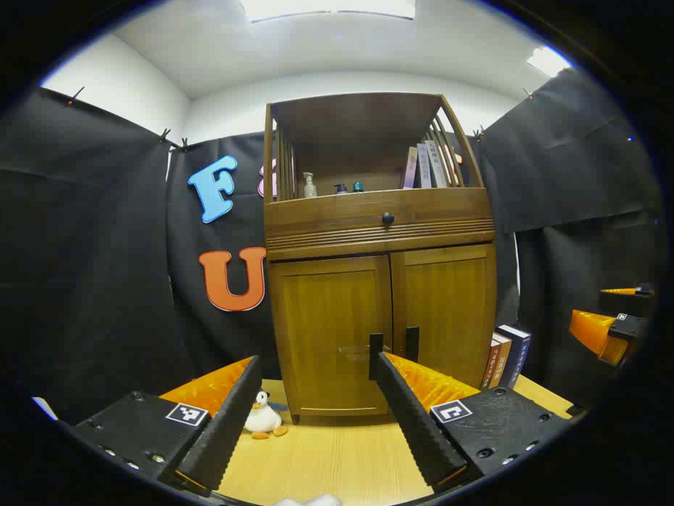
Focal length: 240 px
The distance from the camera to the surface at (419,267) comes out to 46.7 centimetres.
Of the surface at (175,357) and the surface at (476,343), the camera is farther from the surface at (175,357).
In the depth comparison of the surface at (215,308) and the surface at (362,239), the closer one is the surface at (362,239).
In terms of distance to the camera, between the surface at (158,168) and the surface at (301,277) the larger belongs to the surface at (158,168).
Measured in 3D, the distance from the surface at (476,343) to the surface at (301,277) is 46.4 centimetres.
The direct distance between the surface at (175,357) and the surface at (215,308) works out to 33.4 centimetres.
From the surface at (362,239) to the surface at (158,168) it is 100.7 centimetres.
